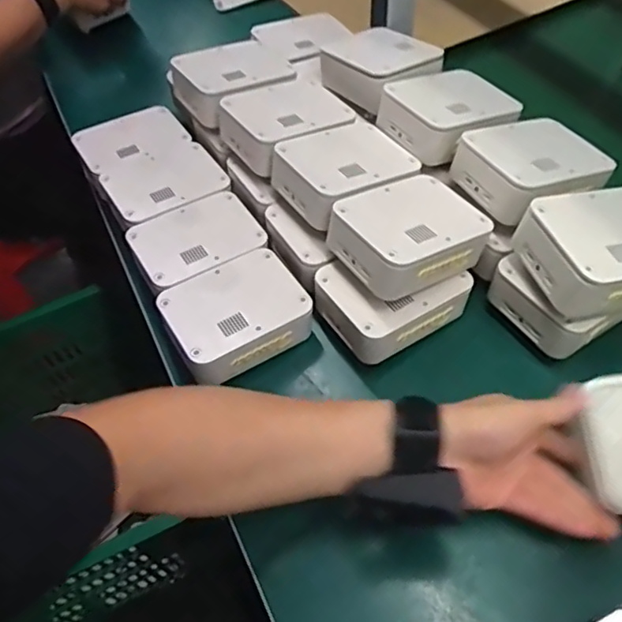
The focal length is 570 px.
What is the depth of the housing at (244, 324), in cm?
55.9
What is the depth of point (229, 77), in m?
0.667
